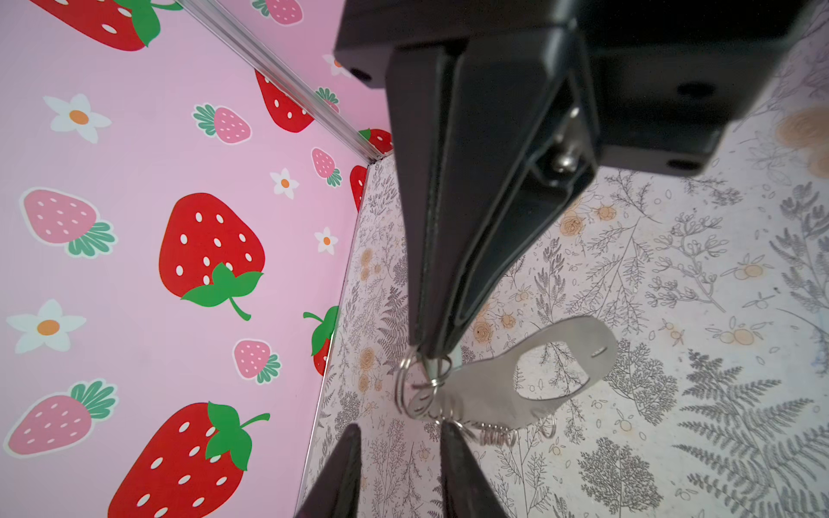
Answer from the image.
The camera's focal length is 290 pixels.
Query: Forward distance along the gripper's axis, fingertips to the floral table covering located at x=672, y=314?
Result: 17.6 centimetres
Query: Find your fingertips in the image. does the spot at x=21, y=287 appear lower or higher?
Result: higher
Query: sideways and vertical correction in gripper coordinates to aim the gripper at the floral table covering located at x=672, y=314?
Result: 27.3 centimetres right, 7.7 centimetres down
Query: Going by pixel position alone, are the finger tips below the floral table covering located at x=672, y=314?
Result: yes
